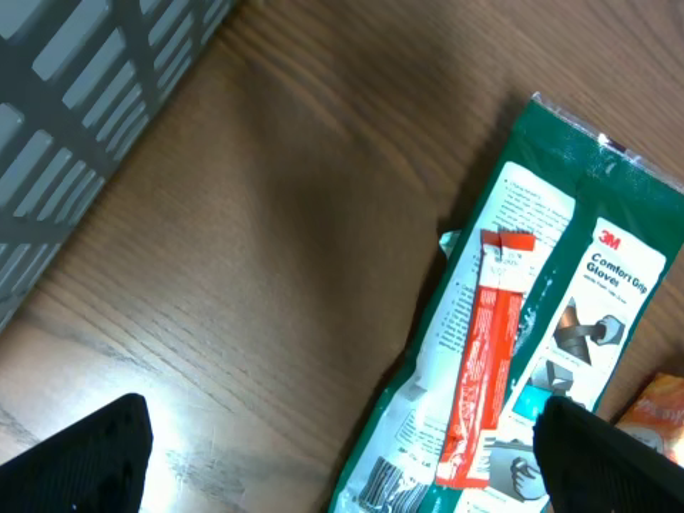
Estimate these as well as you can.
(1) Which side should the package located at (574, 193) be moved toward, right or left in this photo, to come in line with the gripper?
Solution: left
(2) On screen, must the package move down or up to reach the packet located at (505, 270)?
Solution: down
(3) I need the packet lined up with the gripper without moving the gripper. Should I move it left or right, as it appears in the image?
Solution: left
